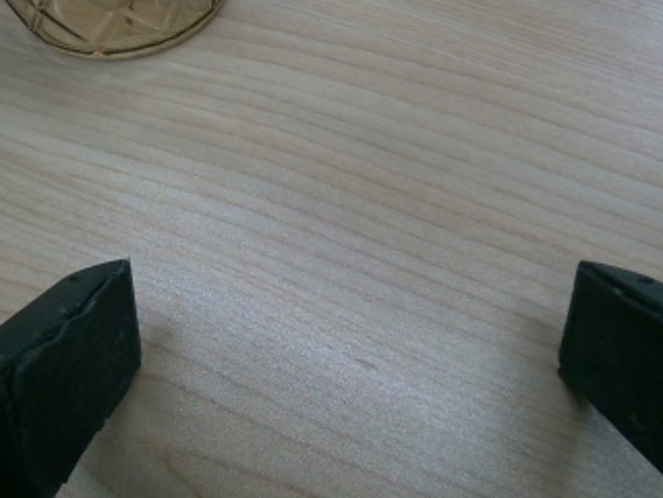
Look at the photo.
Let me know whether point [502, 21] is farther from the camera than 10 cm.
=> yes
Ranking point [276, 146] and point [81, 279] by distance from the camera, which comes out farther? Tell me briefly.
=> I'd go with point [276, 146].
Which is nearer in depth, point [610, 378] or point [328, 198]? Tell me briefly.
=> I'd say point [610, 378].
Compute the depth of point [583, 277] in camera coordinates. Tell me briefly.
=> It's roughly 7.9 cm from the lens.
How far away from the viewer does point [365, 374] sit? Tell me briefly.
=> Depth: 9.4 cm.
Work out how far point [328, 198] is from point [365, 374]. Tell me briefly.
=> Best guess: 4.4 cm.
